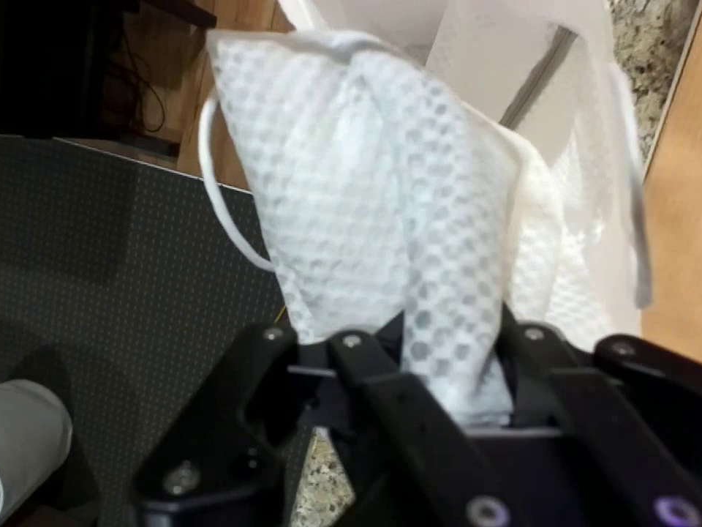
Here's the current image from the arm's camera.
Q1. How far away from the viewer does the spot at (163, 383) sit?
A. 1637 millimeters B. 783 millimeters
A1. A.

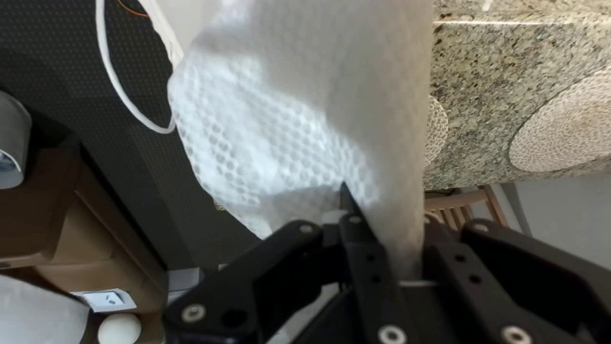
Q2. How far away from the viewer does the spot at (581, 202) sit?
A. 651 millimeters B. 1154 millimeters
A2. B.

